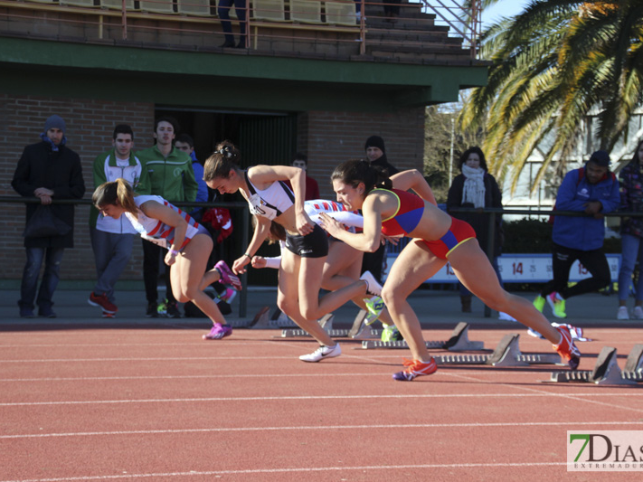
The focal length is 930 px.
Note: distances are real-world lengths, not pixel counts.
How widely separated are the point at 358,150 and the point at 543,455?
12.6 metres

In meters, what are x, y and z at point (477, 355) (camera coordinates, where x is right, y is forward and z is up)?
(1.43, 8.55, -1.05)

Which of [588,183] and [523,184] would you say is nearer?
[588,183]

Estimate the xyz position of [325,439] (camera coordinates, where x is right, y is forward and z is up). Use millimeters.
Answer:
(21, 5453, -1163)

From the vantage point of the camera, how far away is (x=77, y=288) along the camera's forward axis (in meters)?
16.0

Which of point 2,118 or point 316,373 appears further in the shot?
point 2,118

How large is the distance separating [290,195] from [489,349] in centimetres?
296

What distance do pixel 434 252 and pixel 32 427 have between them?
317 cm

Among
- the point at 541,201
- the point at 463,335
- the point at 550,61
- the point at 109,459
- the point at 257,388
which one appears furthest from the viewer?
the point at 541,201

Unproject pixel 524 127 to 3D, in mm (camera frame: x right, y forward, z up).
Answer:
(4349, 19970, 2435)

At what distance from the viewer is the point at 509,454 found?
516 cm

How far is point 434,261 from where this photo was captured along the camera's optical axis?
7190mm

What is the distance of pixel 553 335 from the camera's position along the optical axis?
24.9 feet

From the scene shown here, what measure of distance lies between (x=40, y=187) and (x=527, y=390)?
21.9 feet

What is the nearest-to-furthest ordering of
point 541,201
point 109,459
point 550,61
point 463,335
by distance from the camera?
1. point 109,459
2. point 463,335
3. point 550,61
4. point 541,201

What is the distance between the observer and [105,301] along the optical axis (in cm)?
1147

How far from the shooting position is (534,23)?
17952 millimetres

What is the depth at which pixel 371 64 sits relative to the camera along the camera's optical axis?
1633cm

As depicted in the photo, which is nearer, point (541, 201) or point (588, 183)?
point (588, 183)

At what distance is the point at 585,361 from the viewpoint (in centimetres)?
888

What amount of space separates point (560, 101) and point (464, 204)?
8231mm

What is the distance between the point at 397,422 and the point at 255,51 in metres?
10.8

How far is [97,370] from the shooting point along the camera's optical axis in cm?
788
